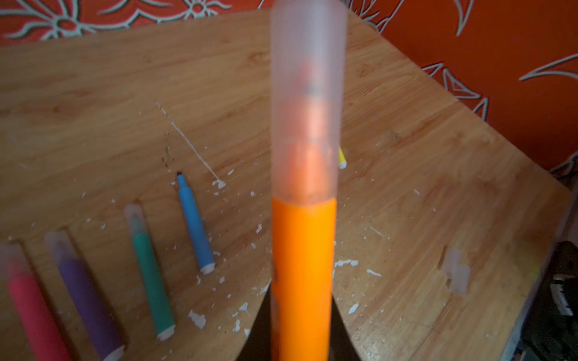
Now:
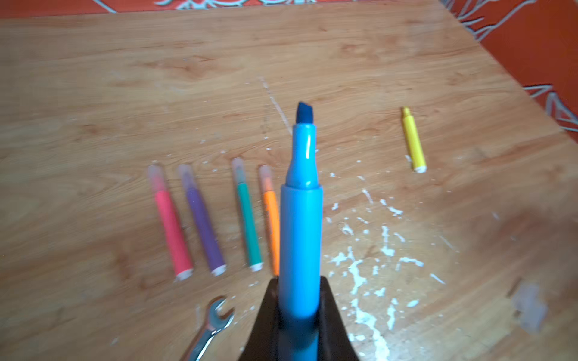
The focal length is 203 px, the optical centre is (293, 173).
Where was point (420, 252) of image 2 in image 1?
[353, 250]
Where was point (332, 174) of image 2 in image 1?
[252, 193]
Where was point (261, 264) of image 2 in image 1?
[173, 328]
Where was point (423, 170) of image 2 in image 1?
[344, 165]
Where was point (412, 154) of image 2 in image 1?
hidden
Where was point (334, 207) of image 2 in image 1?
[258, 229]
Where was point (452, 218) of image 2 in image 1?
[378, 206]
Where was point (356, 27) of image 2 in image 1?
[261, 35]
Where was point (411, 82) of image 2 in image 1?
hidden
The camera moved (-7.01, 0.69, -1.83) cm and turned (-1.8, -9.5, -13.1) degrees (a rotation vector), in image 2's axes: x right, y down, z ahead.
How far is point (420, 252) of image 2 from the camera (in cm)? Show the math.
In image 1: (353, 250)
Lens distortion: small
Corrected for the turn = (353, 250) rotated by (1.8, 9.5, 13.1) degrees = (371, 263)
Disparity in x = 371 − 420 = -49 px
Pixels from centre = 371 − 293 = 78 px
Depth = (focal length × move right − pixels from centre × move ahead) / disparity = (203 × (-7.01) − 78 × (-1.83)) / (-49) = (-1423.03 − (-142.74)) / (-49) = -1280.29 / (-49) = 26.1 cm
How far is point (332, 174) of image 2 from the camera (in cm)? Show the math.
In image 1: (252, 193)
Lens distortion: small
Corrected for the turn = (252, 193) rotated by (1.8, 9.5, 13.1) degrees = (283, 180)
Disparity in x = 283 − 332 = -49 px
Pixels from centre = 283 − 293 = -10 px
Depth = (focal length × move right − pixels from centre × move ahead) / disparity = (203 × (-7.01) − (-10) × (-1.83)) / (-49) = (-1423.03 − 18.3) / (-49) = -1441.33 / (-49) = 29.4 cm
